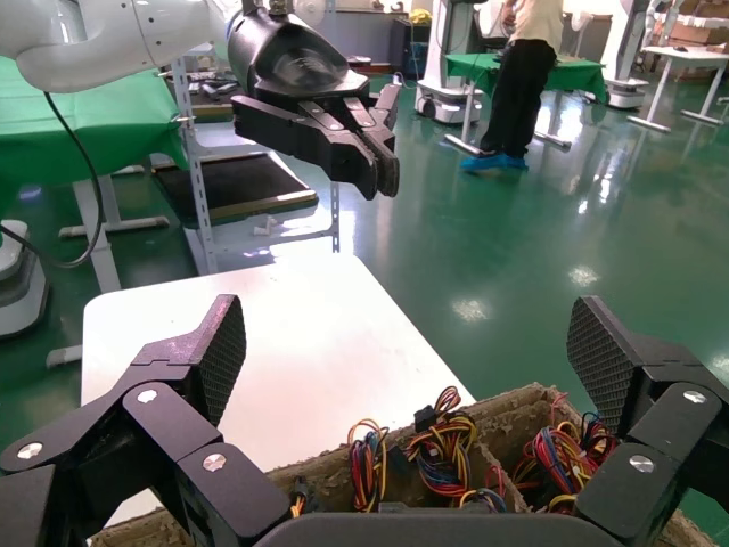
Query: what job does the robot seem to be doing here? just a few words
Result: sorting or picking up bundled cables
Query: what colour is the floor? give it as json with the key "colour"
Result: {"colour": "green"}
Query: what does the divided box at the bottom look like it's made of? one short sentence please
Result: it looks like it's made of worn brown cardboard.
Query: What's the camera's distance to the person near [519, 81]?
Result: 3.13 m
